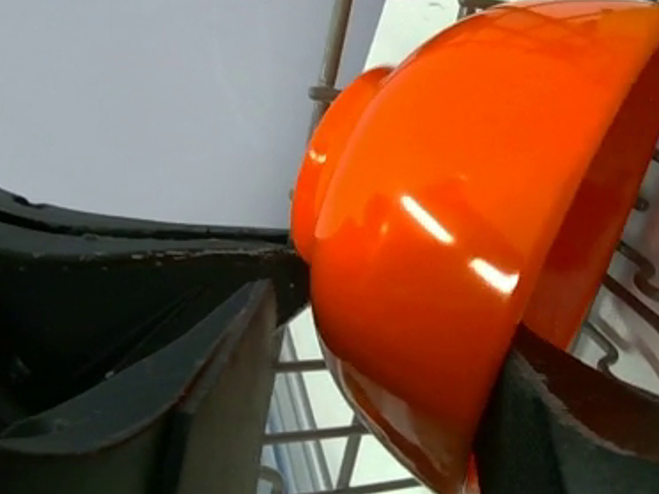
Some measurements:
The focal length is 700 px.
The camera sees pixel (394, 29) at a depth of 13 in.
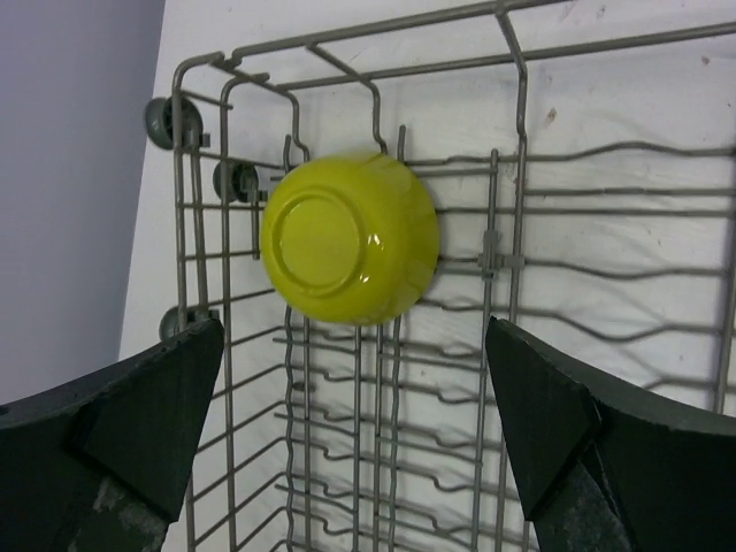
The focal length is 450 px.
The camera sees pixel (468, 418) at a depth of 11 in.
